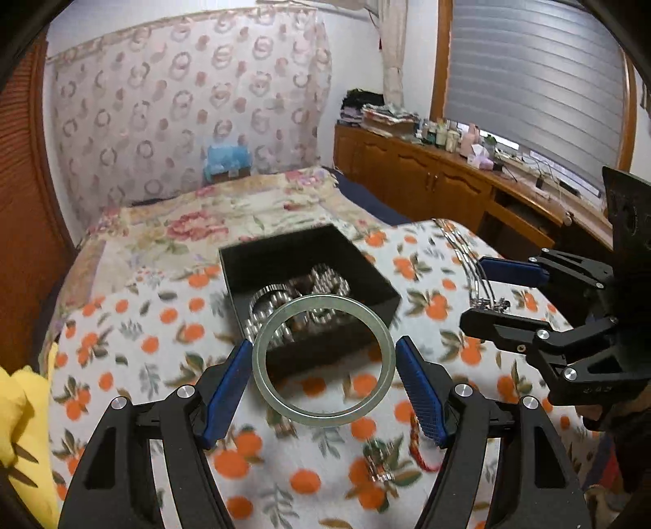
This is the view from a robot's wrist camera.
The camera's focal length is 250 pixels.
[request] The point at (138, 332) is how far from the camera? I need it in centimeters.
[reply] 21.0 cm
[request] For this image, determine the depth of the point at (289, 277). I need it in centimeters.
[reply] 28.7 cm
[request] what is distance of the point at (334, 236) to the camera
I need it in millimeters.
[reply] 276 mm
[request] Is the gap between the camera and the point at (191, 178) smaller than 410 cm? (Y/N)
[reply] Y
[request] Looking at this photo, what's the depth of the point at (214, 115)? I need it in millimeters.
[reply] 1490 mm
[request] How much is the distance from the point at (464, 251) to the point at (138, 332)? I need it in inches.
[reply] 18.6 in
